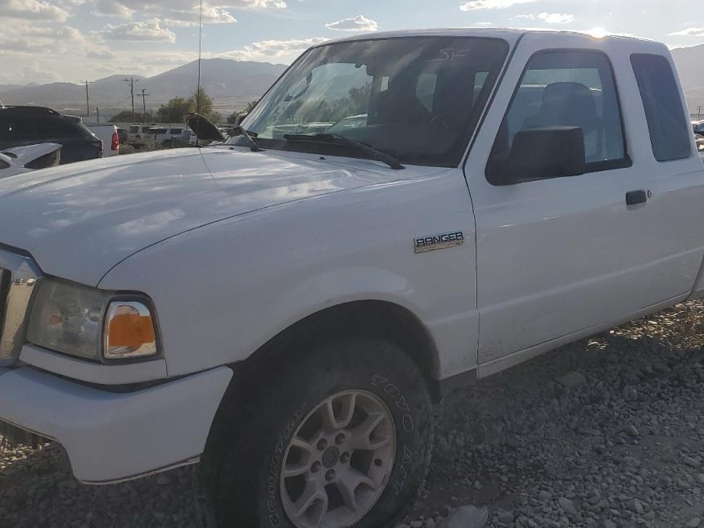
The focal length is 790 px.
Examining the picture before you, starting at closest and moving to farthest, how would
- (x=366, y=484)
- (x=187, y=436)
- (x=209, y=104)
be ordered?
(x=187, y=436) → (x=366, y=484) → (x=209, y=104)

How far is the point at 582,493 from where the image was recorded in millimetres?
3452

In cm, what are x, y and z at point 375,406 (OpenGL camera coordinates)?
(9, -53, -294)

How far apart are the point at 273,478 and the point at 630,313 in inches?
89.7

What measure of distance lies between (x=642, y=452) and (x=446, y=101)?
2.00 meters

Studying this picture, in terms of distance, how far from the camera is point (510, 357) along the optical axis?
137 inches

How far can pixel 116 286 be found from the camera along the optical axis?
2336mm

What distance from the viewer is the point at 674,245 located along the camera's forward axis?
4.17 metres

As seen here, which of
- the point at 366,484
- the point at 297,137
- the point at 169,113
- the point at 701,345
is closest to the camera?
the point at 366,484

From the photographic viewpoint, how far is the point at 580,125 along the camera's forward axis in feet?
12.6

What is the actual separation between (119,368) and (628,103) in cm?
297

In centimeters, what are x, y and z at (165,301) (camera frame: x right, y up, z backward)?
(-55, -11, -237)

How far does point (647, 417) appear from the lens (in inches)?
168

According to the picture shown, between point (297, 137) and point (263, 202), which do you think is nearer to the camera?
point (263, 202)

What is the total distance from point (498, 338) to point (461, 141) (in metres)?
0.86

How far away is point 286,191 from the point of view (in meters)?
2.92

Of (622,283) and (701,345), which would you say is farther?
(701,345)

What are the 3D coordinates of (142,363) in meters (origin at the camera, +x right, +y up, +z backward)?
(-0.62, -0.29, -2.38)

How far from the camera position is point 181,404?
2410 millimetres

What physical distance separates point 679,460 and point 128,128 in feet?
162

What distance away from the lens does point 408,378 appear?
298 centimetres

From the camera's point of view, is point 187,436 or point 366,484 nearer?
point 187,436

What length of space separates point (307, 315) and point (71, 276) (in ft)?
2.43
